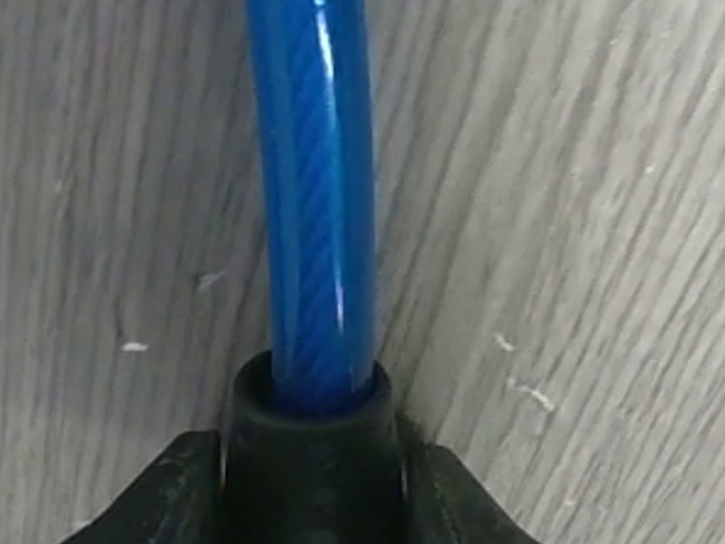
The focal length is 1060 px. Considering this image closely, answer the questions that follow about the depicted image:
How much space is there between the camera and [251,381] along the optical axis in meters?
0.127

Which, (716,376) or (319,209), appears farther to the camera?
(716,376)

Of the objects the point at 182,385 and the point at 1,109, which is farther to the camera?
the point at 182,385

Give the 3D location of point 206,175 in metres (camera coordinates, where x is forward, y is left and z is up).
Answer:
(0.130, 0.019, 0.012)

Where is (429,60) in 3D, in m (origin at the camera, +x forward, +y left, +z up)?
(0.122, -0.007, 0.024)

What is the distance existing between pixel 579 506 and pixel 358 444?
0.164ft

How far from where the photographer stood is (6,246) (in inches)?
5.31

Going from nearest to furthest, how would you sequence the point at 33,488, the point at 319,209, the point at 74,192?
the point at 319,209, the point at 74,192, the point at 33,488

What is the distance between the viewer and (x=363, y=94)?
0.354 feet

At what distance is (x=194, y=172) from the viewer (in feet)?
0.425

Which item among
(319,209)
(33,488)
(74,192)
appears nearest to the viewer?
(319,209)

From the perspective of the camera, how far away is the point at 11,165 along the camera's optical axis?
12.9 cm

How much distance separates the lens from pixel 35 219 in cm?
13.3

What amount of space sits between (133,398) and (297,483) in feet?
0.120

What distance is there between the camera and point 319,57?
103mm

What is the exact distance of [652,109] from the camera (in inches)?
4.92

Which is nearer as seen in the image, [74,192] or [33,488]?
[74,192]

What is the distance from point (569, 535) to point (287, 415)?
59 mm

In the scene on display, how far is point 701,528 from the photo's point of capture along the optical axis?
159mm

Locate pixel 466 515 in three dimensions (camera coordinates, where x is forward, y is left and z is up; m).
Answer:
(0.108, -0.011, -0.025)

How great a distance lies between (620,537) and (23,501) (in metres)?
0.091

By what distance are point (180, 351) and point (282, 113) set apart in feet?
0.159

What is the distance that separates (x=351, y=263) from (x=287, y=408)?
2.0 cm
